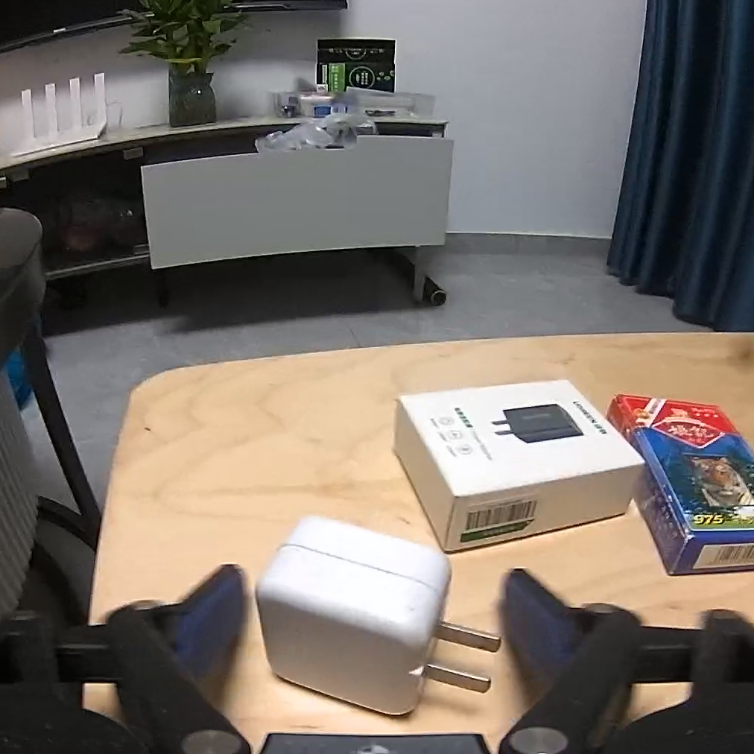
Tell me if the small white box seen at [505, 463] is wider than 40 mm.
yes
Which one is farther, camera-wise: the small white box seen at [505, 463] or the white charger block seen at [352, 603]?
the small white box
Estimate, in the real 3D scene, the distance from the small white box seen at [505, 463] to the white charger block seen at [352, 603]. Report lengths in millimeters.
82 mm
